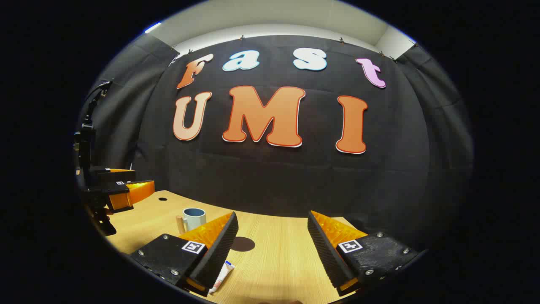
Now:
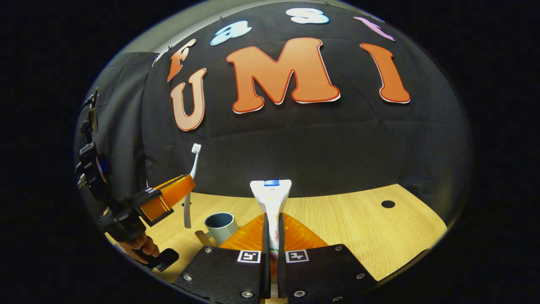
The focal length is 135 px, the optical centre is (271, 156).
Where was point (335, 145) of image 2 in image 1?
[289, 179]
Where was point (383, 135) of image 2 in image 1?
[332, 176]
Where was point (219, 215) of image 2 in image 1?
[194, 209]
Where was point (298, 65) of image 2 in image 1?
[278, 113]
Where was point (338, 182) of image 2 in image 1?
[287, 206]
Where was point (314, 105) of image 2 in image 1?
[281, 148]
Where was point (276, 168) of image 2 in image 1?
[242, 187]
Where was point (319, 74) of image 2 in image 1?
[292, 124]
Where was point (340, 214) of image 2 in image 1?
[285, 233]
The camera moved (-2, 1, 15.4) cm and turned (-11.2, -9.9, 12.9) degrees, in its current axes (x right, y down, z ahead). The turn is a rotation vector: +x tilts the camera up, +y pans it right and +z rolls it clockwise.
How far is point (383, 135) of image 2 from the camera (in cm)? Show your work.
In image 1: (332, 176)
Lens distortion: too large to triangulate
Depth by eye ≈ 33.1 cm
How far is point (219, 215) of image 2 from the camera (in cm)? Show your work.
In image 1: (194, 209)
Lens distortion: too large to triangulate
Depth by eye ≈ 28.5 cm
